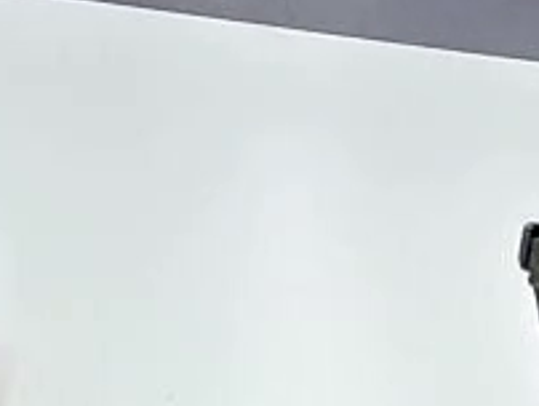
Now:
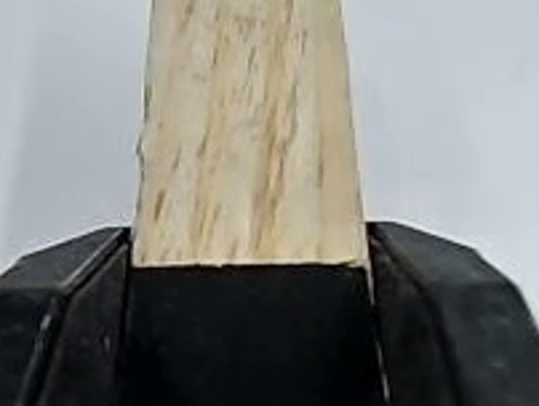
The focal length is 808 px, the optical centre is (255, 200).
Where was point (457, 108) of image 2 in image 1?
out of view
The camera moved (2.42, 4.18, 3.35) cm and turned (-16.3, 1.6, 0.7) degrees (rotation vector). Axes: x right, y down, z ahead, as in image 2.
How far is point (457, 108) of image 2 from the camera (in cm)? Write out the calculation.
In image 1: out of view, so can't triangulate
Estimated depth ≈ 19.0 cm
